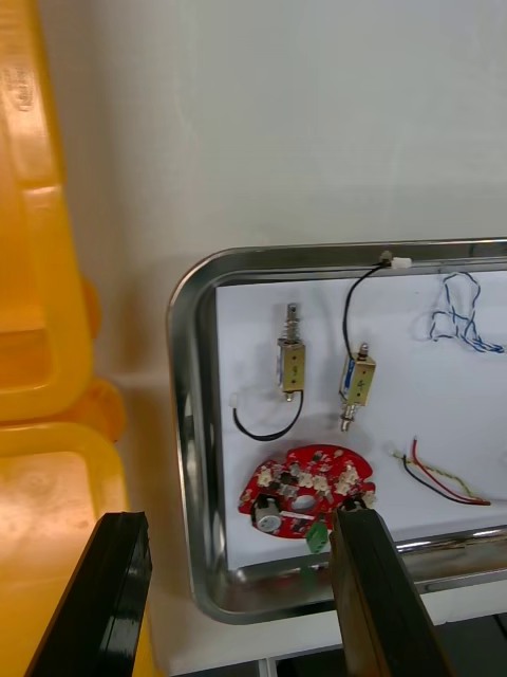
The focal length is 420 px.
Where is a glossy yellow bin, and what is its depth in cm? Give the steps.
Pixel: (31, 186)
Edge pixels: (45, 62), (45, 416)
Span in the image = 416 − 62 = 354 px
Physical span ≈ 13.4 cm
Depth = focal length × physical span / span in the image = 420 × 13.4 / 354 = 15.9 cm
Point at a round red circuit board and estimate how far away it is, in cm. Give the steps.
Pixel: (289, 497)
Edge pixels: (241, 512), (371, 469)
Span in the image = √((371 − 241)² + (512 − 469)²) = 137 px
Physical span ≈ 9.3 cm
Depth = focal length × physical span / span in the image = 420 × 9.3 / 137 = 28.5 cm
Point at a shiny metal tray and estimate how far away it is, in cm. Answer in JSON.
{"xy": [190, 315], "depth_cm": 21.2}
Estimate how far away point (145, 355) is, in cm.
24.6
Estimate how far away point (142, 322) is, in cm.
23.9
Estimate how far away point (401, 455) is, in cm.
29.7
